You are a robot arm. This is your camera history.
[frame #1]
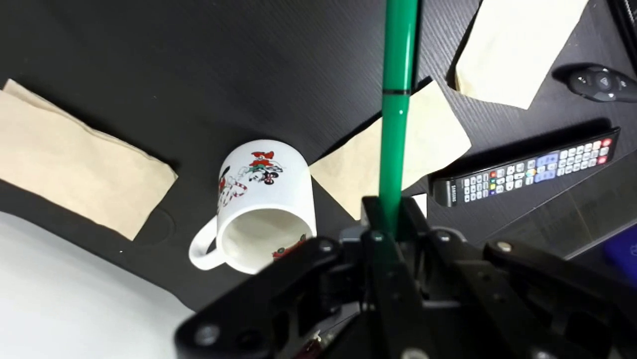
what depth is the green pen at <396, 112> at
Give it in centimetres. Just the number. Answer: 14.2
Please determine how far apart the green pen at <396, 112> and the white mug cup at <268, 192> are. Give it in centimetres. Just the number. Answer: 19.2
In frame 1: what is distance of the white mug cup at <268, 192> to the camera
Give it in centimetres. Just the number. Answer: 31.5
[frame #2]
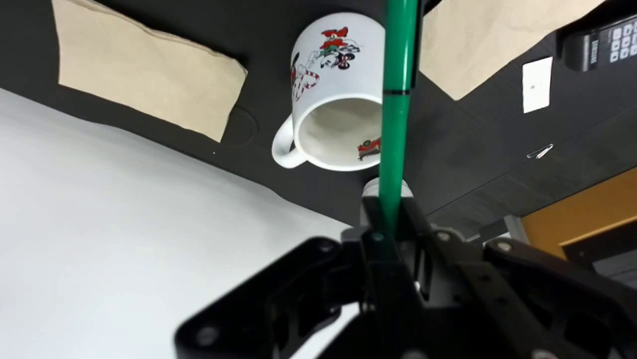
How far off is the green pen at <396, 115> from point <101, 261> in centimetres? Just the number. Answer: 44.6
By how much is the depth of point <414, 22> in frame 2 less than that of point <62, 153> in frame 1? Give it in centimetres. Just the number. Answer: 23.1
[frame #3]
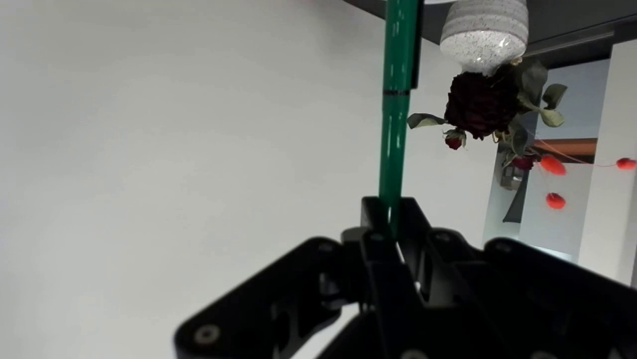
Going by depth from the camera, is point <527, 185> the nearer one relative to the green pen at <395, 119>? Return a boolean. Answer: false
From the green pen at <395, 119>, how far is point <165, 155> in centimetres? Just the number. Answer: 35.9
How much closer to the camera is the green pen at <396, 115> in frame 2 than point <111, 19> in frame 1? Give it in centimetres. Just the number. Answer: 16.0
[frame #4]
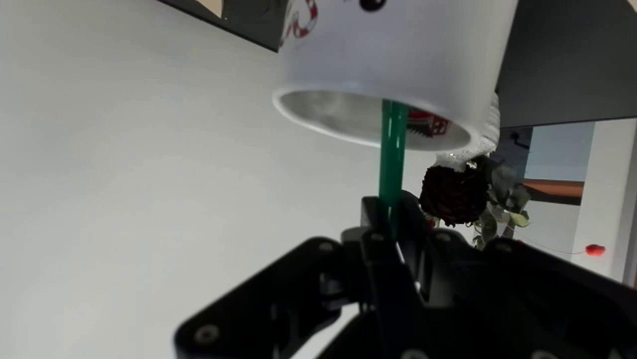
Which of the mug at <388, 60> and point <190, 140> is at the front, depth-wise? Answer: mug at <388, 60>
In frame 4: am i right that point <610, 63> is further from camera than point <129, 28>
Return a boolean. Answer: false
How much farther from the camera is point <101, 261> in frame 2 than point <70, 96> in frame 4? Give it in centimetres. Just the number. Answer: 6.3
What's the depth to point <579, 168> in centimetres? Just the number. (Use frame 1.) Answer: 45.2
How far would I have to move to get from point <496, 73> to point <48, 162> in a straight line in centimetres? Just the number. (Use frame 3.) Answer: 45.6
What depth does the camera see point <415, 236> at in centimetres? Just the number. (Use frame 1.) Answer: 13.9
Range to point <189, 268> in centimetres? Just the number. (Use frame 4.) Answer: 47.0
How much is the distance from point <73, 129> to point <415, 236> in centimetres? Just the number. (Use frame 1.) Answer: 34.1
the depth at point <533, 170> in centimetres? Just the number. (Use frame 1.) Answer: 44.2
